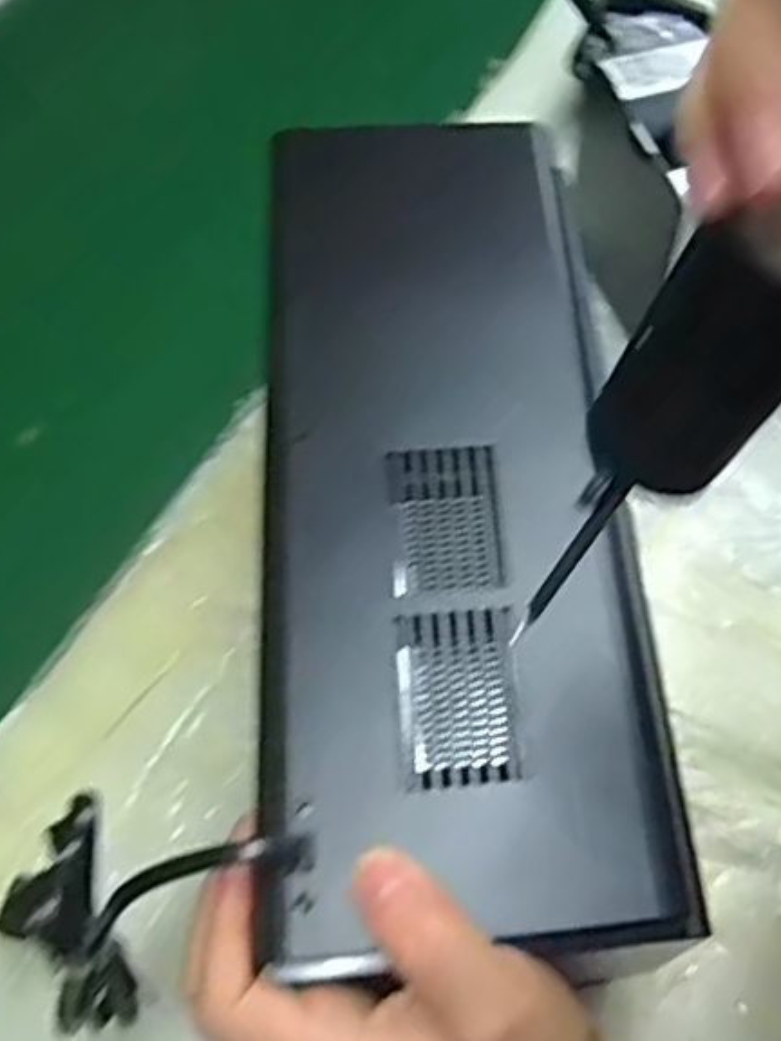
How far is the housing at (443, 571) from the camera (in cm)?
38.7
